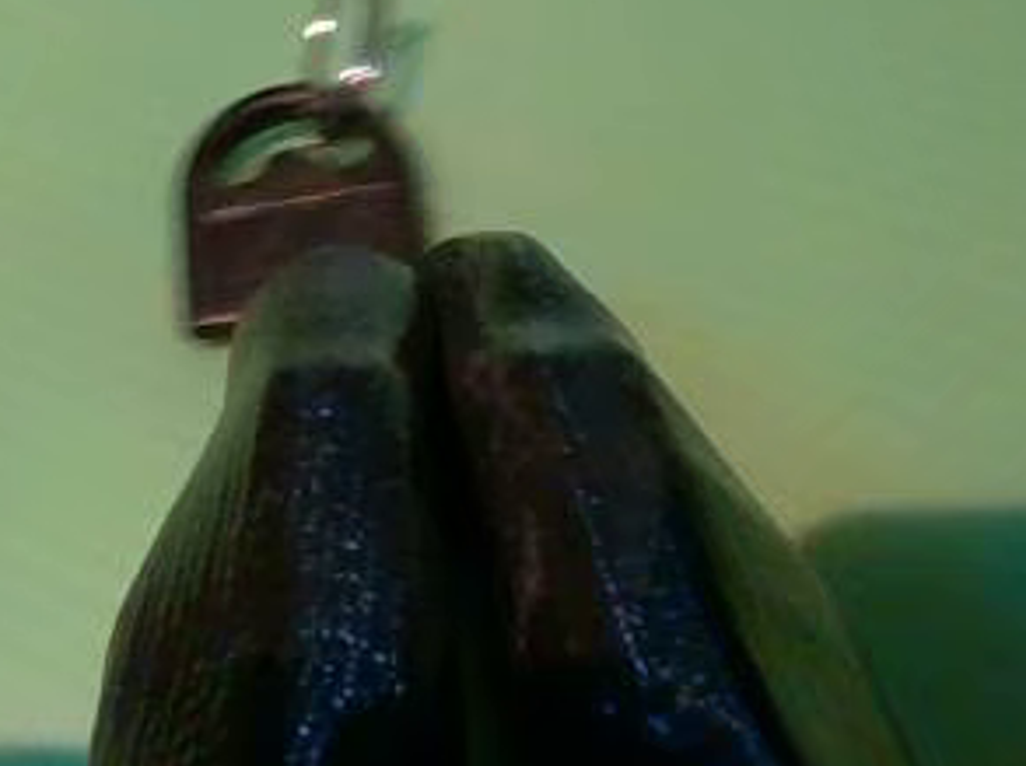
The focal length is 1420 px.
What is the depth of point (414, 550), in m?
0.07
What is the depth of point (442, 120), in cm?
12.9
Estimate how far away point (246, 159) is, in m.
0.13
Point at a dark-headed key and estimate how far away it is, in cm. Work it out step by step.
Pixel: (295, 201)
Opposite edges: (190, 148), (414, 148)
Size in pixels = 414 - 190 = 224 px
Physical size ≈ 2.1 cm
Distance = focal length × physical size / size in pixels = 1420 × 2.1 / 224 = 13.3 cm
